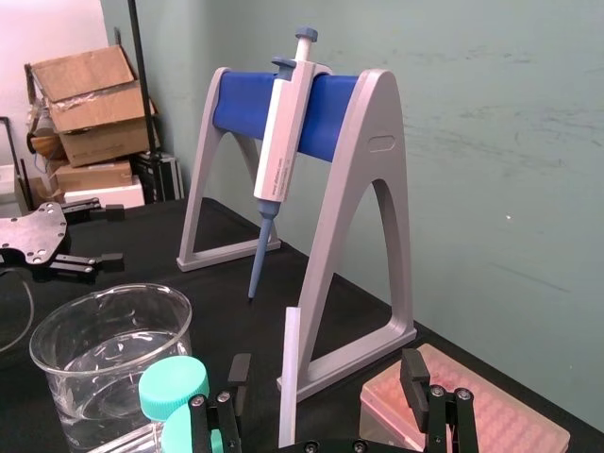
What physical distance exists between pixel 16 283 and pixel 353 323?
0.460 metres

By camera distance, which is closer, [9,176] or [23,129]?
[9,176]

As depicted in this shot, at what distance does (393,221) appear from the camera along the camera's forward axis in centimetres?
33.2

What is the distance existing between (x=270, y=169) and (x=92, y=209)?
0.726 ft

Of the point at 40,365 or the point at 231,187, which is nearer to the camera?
the point at 40,365

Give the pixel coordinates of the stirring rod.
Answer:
[287,378]

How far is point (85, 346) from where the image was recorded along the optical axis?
0.266 metres

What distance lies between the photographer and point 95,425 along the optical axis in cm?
21.1

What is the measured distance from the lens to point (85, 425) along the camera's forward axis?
0.698 feet

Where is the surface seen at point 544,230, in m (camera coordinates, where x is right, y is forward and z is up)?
(0.363, 0.562, 0.003)

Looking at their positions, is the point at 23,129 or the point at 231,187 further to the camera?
the point at 23,129

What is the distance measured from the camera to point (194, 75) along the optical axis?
55.39 inches

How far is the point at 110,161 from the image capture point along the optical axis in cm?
176.0

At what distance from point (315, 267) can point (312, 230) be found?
72.1 centimetres

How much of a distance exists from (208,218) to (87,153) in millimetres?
1280

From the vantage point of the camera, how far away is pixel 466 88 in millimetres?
604

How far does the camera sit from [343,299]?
48.5 centimetres

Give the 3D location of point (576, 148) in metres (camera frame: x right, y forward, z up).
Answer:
(0.371, 0.505, 0.115)
